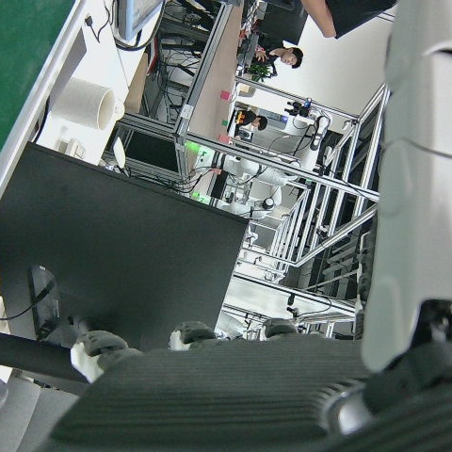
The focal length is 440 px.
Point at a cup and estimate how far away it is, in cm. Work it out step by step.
Pixel: (86, 103)
Edge pixels: (79, 124), (93, 83)
Span in the image = sqrt((93 - 79)^2 + (124 - 83)^2) = 43 px
Real span ≈ 8.2 cm
Depth = focal length * real span / span in the image = 440 * 8.2 / 43 = 83.9 cm
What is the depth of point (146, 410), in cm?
6.5
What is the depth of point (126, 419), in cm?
6.4
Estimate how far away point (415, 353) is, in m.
0.062
